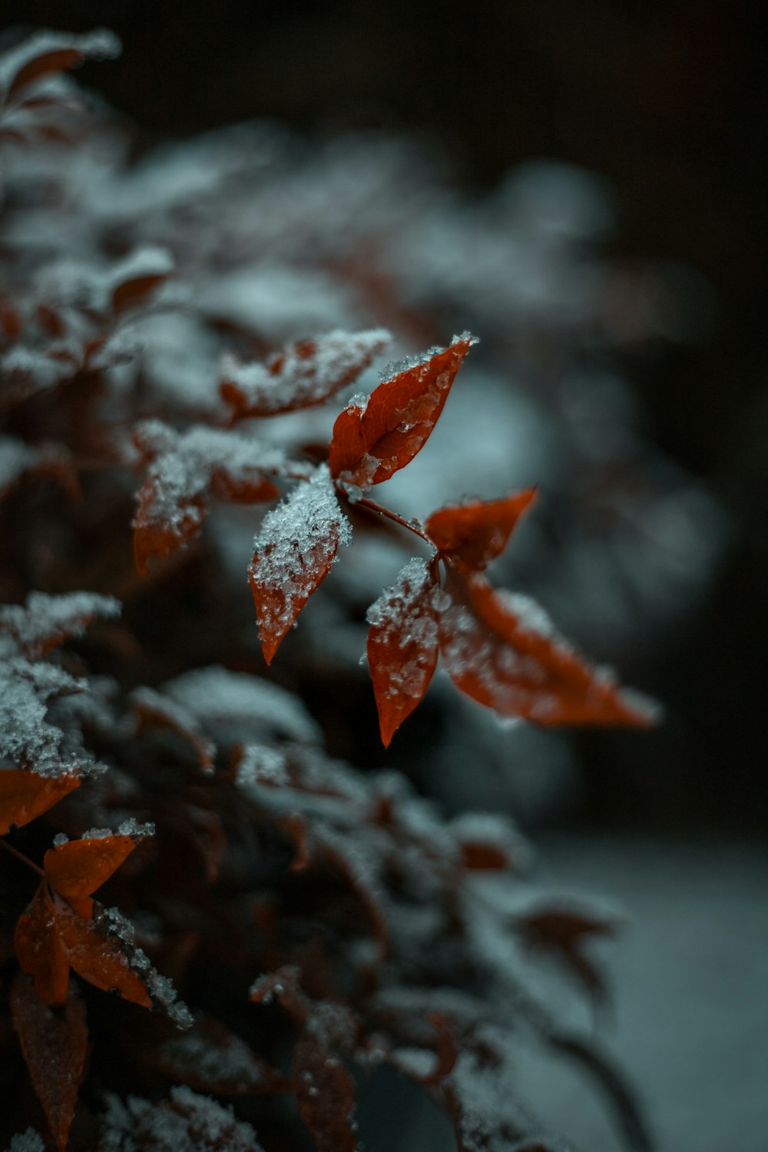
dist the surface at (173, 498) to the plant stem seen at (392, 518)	0.044 m.
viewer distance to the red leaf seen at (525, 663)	0.199 m.
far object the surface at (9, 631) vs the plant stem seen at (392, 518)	The surface at (9, 631).
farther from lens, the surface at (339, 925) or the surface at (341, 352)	The surface at (339, 925).
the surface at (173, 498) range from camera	0.201 m.
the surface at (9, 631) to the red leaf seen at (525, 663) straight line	0.101 m.
